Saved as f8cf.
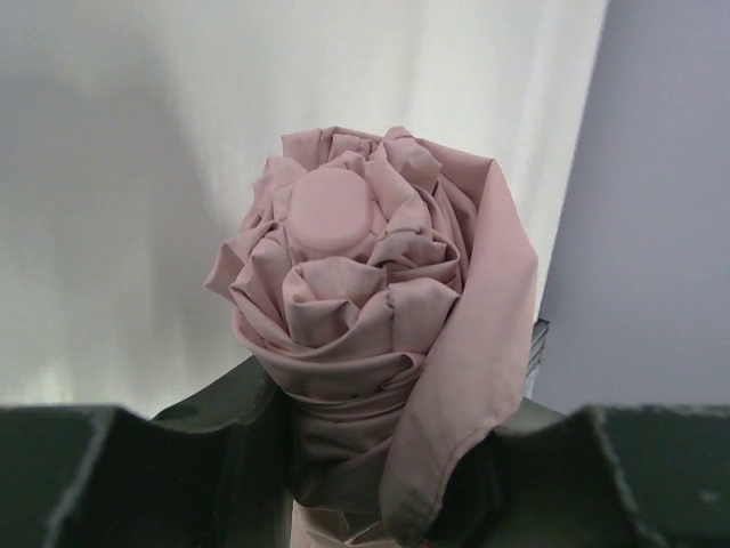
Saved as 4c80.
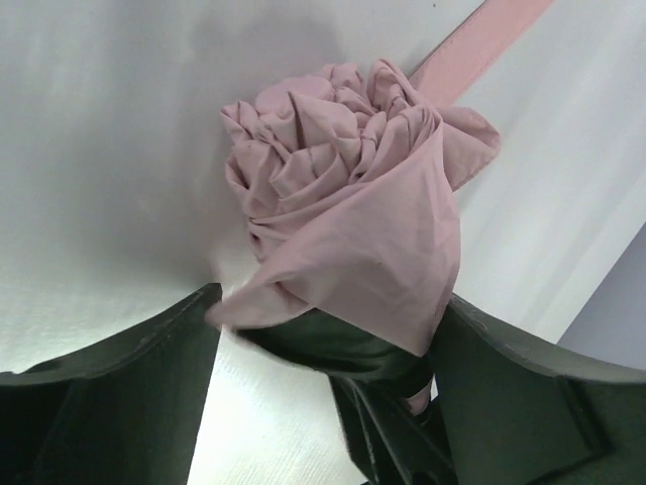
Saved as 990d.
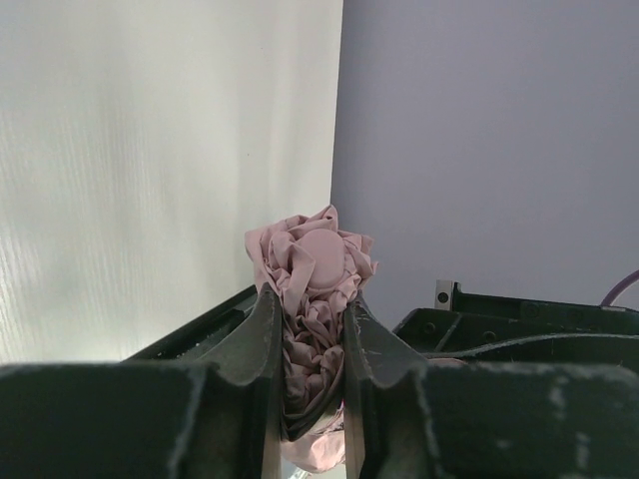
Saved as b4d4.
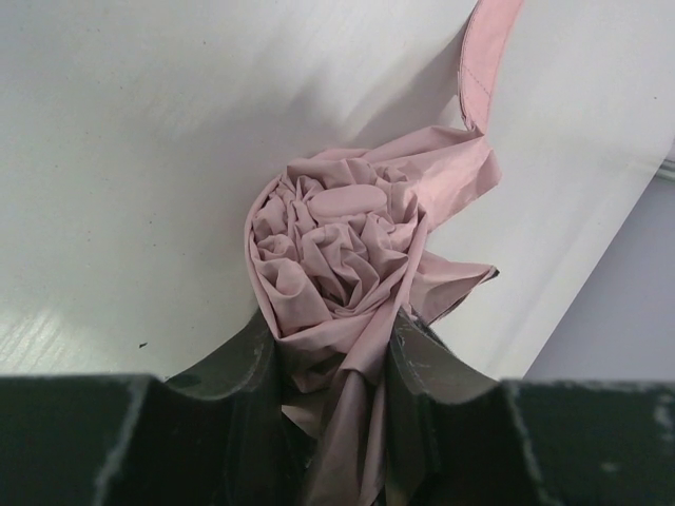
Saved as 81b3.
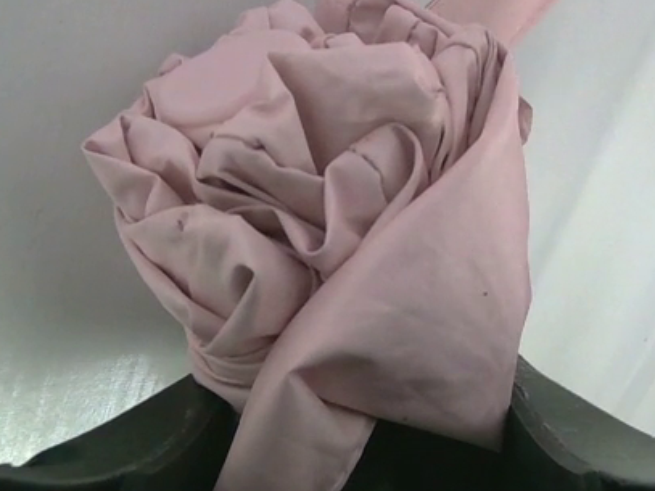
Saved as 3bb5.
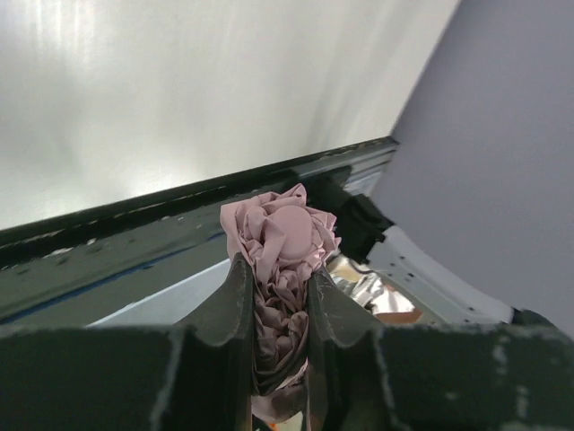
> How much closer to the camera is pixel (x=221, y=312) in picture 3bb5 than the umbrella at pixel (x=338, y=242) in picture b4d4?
1.6 inches
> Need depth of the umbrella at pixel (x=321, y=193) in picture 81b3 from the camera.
3.7 inches
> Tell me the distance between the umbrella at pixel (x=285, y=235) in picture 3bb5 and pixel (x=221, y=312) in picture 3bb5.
1.8 inches
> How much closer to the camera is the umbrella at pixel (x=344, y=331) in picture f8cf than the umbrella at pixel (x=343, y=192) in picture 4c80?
1.0 inches
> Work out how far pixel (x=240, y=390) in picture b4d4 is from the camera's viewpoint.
2.8 inches
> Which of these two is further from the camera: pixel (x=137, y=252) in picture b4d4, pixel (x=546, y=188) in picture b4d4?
pixel (x=546, y=188) in picture b4d4
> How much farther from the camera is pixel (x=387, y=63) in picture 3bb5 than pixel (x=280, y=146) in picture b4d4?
16.1 inches
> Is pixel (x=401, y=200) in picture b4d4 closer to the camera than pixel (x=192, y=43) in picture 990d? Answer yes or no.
yes
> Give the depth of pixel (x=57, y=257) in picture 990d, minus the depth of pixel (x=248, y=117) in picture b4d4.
7.6 inches
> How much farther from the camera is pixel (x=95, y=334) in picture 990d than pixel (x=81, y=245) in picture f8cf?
9.6 inches
